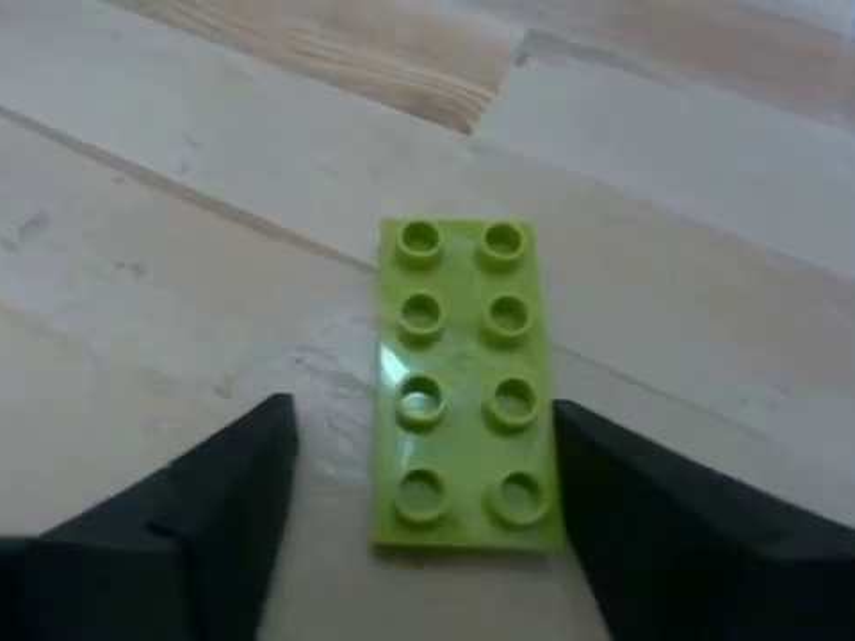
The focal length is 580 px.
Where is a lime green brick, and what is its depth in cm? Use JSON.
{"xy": [467, 495], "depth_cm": 9.0}
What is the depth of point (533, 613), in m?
0.084
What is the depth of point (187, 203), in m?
0.111
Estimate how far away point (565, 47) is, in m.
0.130
